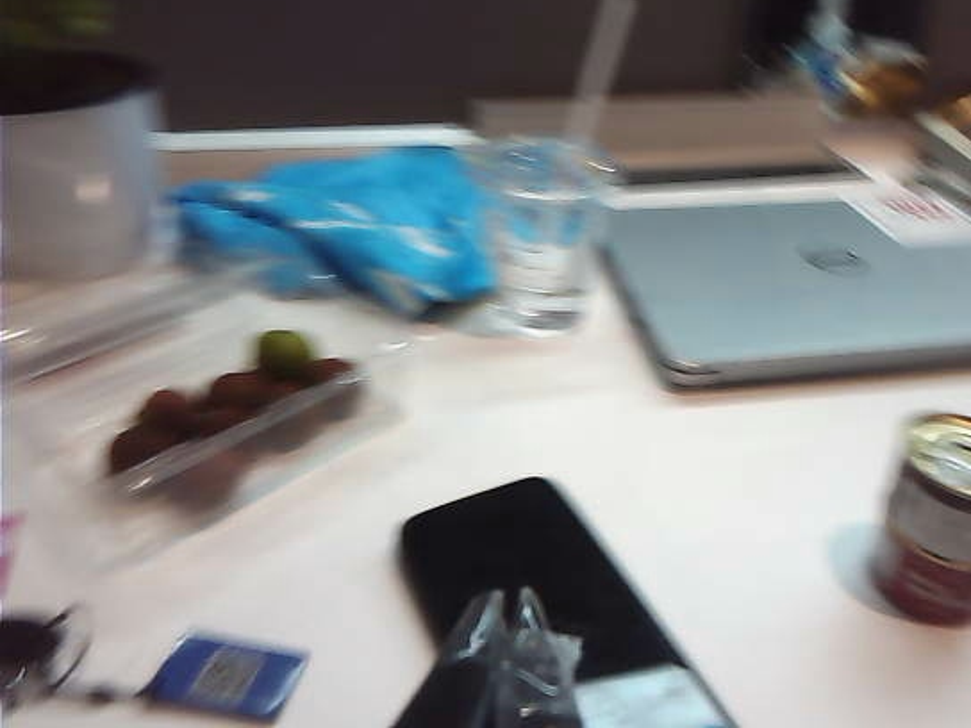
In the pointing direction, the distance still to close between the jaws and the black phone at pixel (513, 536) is 195 mm.
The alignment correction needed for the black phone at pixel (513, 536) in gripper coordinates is 25 mm to the left and 182 mm down.
